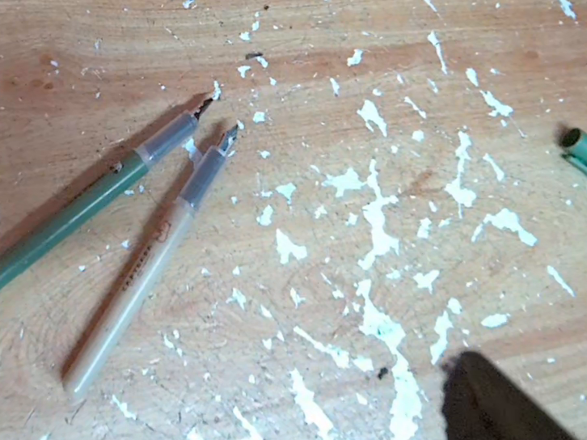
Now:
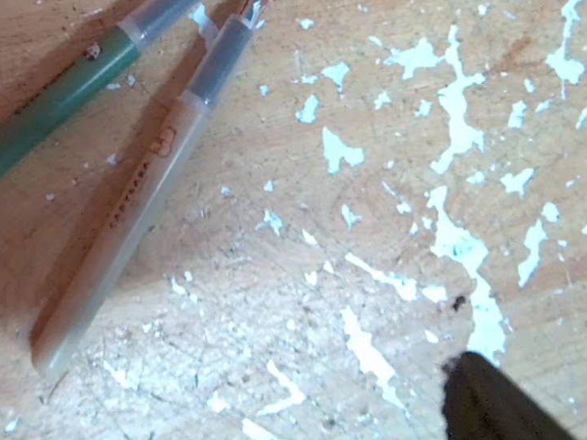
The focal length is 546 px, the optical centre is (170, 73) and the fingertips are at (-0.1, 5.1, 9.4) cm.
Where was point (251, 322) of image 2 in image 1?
[221, 374]
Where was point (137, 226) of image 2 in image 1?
[140, 293]
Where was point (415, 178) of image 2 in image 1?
[346, 271]
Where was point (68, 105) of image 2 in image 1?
[97, 203]
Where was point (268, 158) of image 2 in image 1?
[235, 250]
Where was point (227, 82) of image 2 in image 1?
[207, 193]
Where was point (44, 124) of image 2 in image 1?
[81, 216]
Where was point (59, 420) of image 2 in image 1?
[78, 437]
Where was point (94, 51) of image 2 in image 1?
[118, 167]
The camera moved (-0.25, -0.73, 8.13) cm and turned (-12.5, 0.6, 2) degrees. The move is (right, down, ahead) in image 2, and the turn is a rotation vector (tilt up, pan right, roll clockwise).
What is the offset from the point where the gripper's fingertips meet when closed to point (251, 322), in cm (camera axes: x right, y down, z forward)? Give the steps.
Match in image 1: (221, 374)
Lens distortion: small, but non-square pixels can throw off triangulation
Estimated depth ≈ 17.2 cm
Right of the camera ≈ 2.5 cm
Down from the camera ≈ 7.3 cm
Offset = (right, down, depth) - fingertips = (2.5, 7.3, 17.2) - (-0.1, 5.1, 9.4) = (2.6, 2.2, 7.8) cm
Between the fingers? no
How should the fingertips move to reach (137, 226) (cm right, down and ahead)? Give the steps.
Match in image 1: (140, 293)
Lens distortion: small, but non-square pixels can throw off triangulation
Estimated depth ≈ 15.6 cm
Right of the camera ≈ -0.9 cm
Down from the camera ≈ 4.1 cm
Offset = (right, down, depth) - fingertips = (-0.9, 4.1, 15.6) - (-0.1, 5.1, 9.4) = (-0.8, -1.0, 6.2) cm
Between the fingers? no
